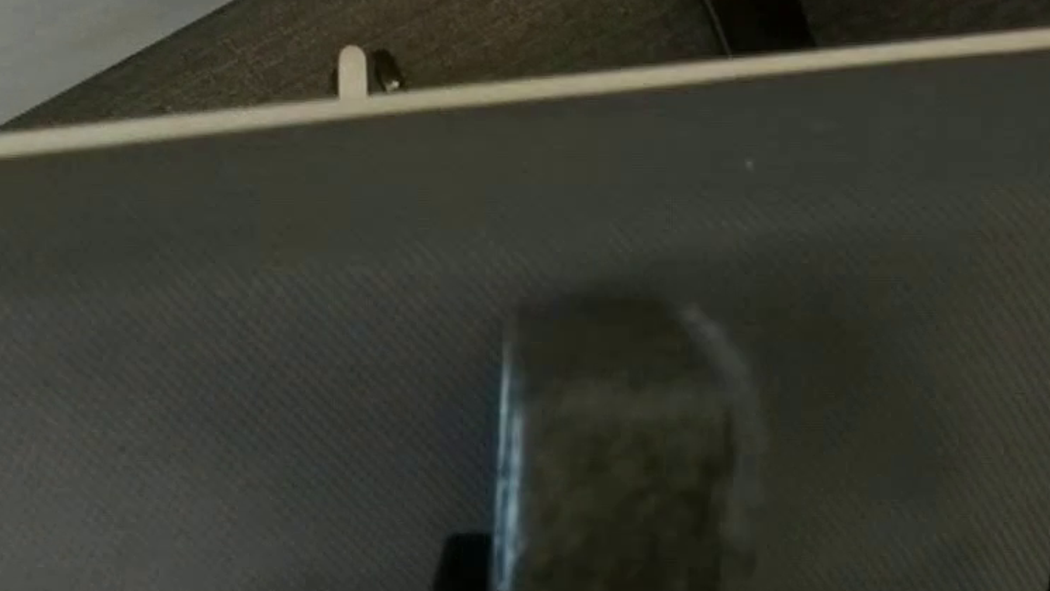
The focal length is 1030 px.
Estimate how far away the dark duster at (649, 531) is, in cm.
13.7
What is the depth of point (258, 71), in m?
0.856
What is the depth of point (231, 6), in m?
0.844
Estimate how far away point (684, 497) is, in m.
0.133
